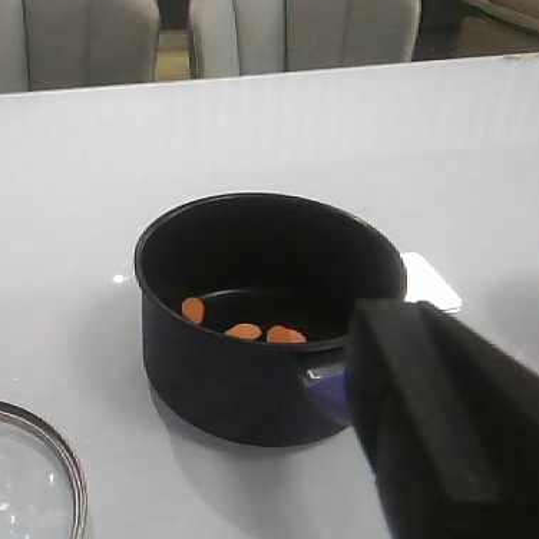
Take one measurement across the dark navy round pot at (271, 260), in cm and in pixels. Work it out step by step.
True size ≈ 17.6 cm
Edge pixels: (270, 194), (270, 445)
Size in the image = 445 − 194 = 251 px
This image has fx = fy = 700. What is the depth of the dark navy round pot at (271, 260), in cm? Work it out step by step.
Depth = focal length × true size / size in the image = 700 × 17.6 / 251 = 49.1 cm
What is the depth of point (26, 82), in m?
1.431
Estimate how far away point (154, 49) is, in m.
1.358
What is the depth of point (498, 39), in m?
1.819
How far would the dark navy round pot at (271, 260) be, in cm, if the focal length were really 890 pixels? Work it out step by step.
Depth = focal length × true size / size in the image = 890 × 17.6 / 251 = 62.4 cm
